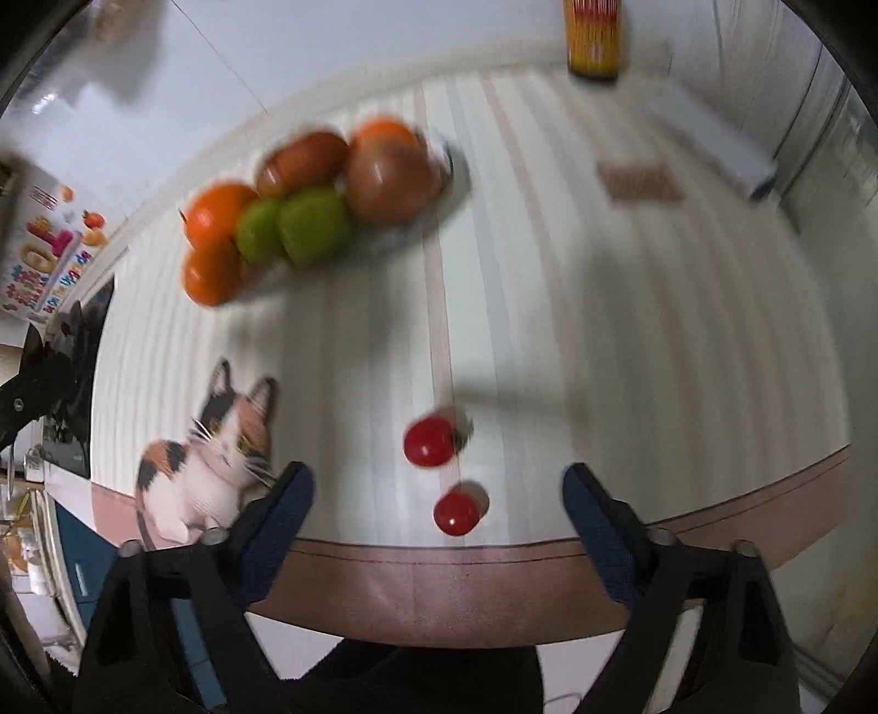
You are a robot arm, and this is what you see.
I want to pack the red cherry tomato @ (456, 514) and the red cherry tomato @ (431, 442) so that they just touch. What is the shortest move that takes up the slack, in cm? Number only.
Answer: 1.7
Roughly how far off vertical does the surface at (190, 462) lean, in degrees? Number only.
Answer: 90
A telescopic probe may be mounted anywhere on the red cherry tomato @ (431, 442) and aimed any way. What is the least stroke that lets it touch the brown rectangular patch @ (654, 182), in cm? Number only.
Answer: 21.3
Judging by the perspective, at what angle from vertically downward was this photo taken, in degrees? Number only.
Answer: 21
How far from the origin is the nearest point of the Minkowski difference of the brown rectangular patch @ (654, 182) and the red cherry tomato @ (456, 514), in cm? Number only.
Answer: 24.2
